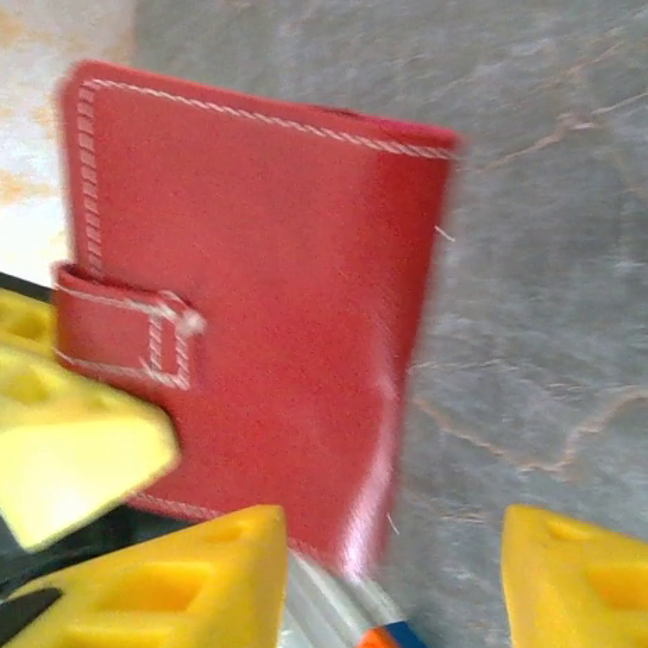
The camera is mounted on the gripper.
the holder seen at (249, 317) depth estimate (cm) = 10.8
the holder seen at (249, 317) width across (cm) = 7.5
